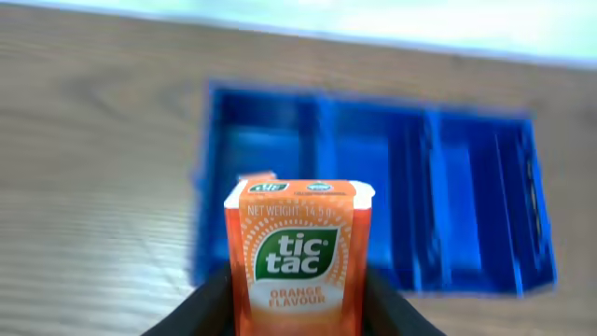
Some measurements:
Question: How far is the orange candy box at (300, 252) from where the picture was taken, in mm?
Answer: ~74 millimeters

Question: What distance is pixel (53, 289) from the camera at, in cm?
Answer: ~26.3 centimeters

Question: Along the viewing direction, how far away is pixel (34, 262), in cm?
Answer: ~26.6 centimeters

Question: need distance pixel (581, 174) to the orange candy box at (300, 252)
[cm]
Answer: ~47.4 centimeters

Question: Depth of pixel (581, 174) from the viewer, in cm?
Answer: ~37.8 centimeters

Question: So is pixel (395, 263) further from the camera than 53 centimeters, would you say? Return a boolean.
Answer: false

